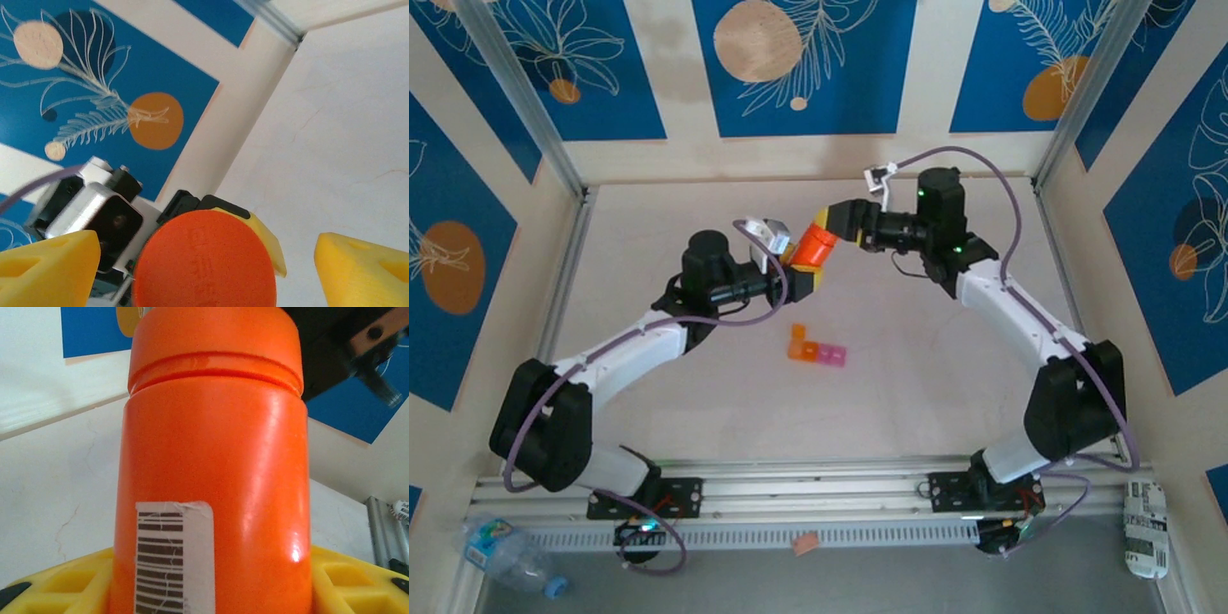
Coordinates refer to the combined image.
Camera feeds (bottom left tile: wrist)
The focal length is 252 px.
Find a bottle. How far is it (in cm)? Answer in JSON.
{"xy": [211, 467], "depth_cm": 5.3}
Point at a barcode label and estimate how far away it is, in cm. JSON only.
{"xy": [174, 557], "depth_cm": 5.3}
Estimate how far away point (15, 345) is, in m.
0.43
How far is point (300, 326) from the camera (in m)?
0.12
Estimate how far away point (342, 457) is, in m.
0.65
